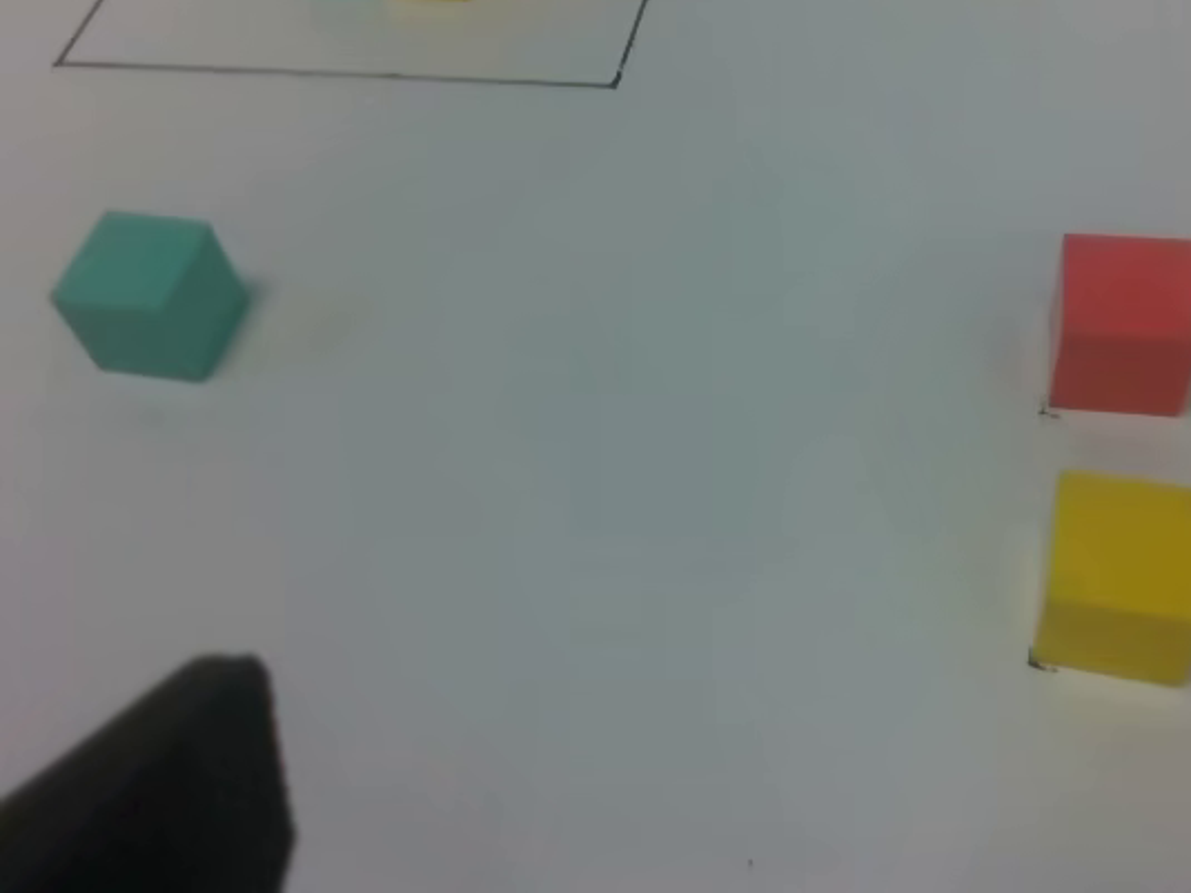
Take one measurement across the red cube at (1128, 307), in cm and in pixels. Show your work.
Physical span ≈ 5.5 cm
Edges: (1122, 413), (1133, 238)
Span in pixels = √((1133 − 1122)² + (413 − 238)²) = 175 px
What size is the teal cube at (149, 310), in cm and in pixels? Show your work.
Physical span ≈ 5.6 cm
Edges: (141, 376), (161, 217)
Span in pixels = √((161 − 141)² + (376 − 217)²) = 160 px
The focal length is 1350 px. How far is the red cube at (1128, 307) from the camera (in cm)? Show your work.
Distance from the camera = focal length × physical span ÷ span in pixels = 1350 × 5.5 ÷ 175 = 42.4 cm
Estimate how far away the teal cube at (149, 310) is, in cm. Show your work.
Distance from the camera = focal length × physical span ÷ span in pixels = 1350 × 5.6 ÷ 160 = 47.2 cm
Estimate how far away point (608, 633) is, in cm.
39.9
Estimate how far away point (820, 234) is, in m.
0.494
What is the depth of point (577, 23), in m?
0.584
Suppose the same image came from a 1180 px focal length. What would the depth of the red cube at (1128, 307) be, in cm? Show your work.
Distance from the camera = focal length × physical span ÷ span in pixels = 1180 × 5.5 ÷ 175 = 37.1 cm
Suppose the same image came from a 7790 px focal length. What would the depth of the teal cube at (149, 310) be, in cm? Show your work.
Distance from the camera = focal length × physical span ÷ span in pixels = 7790 × 5.6 ÷ 160 = 272.6 cm
